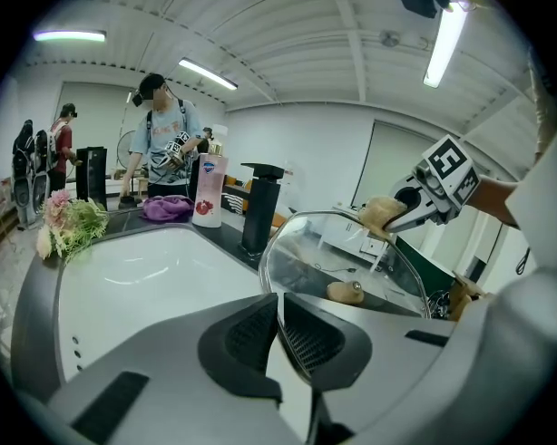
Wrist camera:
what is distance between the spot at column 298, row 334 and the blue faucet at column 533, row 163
I can't tell, because I don't see any blue faucet.
distance from the bottle at column 208, row 190 to the spot at column 248, row 137?
around 3.85 metres
Can you tell how far the black faucet is from the camera?
around 0.25 metres
